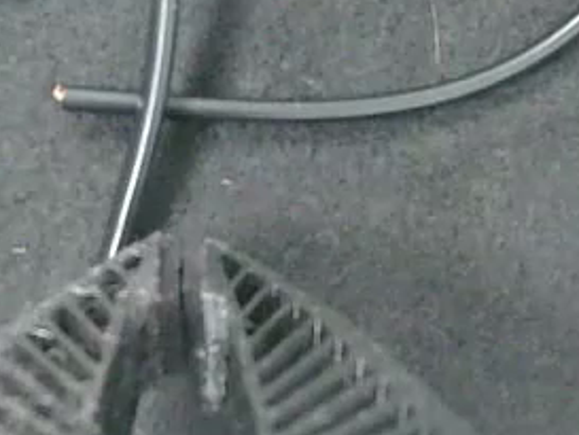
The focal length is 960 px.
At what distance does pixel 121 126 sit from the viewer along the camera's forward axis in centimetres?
13.4

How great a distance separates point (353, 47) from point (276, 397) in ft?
0.19

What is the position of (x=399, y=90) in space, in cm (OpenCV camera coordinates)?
(1.6, -1.8, 13.6)

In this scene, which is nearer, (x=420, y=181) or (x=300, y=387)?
(x=300, y=387)

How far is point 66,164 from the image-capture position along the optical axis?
134 millimetres

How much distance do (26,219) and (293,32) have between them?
4.6 centimetres

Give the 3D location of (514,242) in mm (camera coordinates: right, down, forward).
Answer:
(32, 3, 139)

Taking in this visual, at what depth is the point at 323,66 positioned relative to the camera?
13.6 cm

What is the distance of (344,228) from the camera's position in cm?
13.7

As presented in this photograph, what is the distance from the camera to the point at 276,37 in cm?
13.6

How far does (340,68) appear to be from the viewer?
13.6cm

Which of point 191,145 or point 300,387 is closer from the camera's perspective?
point 300,387

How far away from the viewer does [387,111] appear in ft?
0.44

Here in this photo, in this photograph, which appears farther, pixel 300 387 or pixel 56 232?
pixel 56 232

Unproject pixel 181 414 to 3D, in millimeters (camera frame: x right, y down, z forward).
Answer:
(-15, 26, 132)

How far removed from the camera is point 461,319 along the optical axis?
0.14m

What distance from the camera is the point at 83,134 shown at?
0.439 feet

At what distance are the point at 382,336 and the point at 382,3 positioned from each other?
47mm

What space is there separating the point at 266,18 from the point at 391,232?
3.5cm

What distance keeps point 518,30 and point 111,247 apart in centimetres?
6.5
